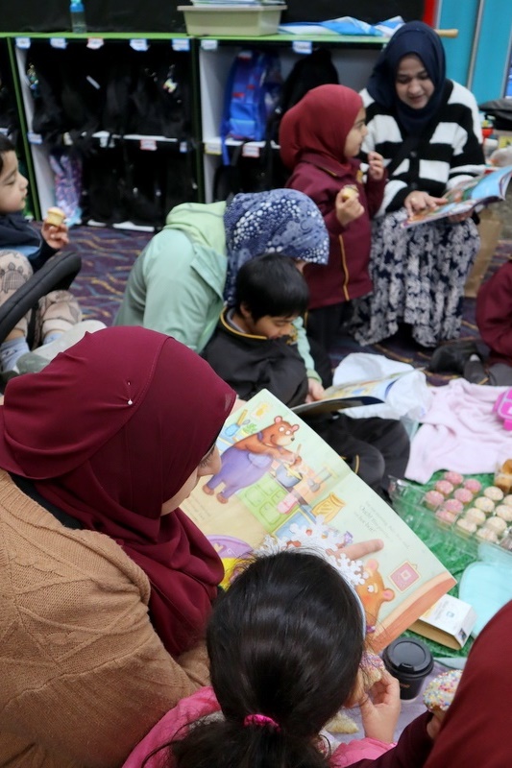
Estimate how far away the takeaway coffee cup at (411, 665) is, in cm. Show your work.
Endpoints: (391, 642), (417, 696)
Real span ~ 11.8 cm
Span in pixels = sqrt((417 - 391)**2 + (696 - 642)**2) = 60 px
Focal length ~ 650 px
Distance = focal length * real span / span in pixels = 650 * 11.8 / 60 = 127.8 cm
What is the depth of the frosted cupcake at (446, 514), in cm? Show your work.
Endpoints: (438, 508), (455, 523)
Real span ~ 6.2 cm
Span in pixels = sqrt((455 - 438)**2 + (523 - 508)**2) = 23 px
Distance = focal length * real span / span in pixels = 650 * 6.2 / 23 = 175.2 cm
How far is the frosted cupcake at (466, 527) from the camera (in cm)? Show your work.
Endpoints: (457, 521), (477, 530)
Real span ~ 6.0 cm
Span in pixels = sqrt((477 - 457)**2 + (530 - 521)**2) = 22 px
Distance = focal length * real span / span in pixels = 650 * 6.0 / 22 = 177.3 cm
